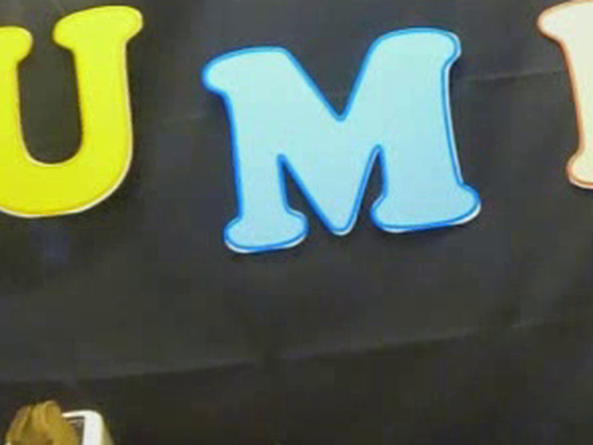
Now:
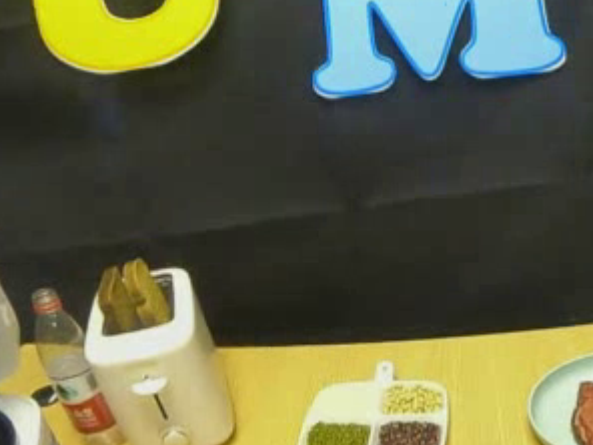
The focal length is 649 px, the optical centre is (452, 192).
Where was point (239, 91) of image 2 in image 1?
[154, 242]
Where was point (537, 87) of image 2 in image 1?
[452, 238]
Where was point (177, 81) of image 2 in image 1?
[95, 229]
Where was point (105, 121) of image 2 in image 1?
[31, 260]
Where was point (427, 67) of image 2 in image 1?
[339, 221]
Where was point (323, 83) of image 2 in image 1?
[235, 237]
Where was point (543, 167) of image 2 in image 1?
[457, 317]
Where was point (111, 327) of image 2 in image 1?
out of view
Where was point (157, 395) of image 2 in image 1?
out of view
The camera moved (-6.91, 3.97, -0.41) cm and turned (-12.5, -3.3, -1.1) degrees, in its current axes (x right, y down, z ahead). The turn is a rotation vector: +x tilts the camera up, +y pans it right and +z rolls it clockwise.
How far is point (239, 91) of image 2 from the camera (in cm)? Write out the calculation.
Same point in image 1: (154, 242)
Lens distortion: too large to triangulate
Depth ≈ 80.9 cm
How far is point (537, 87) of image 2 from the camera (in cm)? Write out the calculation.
Same point in image 1: (452, 238)
Lens distortion: too large to triangulate
Depth ≈ 85.9 cm
